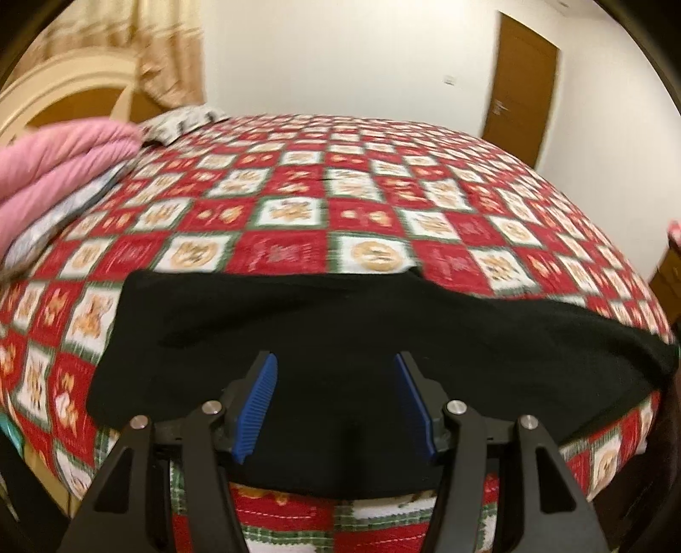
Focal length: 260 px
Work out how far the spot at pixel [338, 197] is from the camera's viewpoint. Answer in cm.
36.1 centimeters

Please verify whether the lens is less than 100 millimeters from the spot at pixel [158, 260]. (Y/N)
N

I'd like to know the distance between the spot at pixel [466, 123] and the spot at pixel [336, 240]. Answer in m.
2.568 meters

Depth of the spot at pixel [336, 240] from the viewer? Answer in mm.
275 millimeters

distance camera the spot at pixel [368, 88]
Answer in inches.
66.1 inches

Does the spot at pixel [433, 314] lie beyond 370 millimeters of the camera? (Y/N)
N

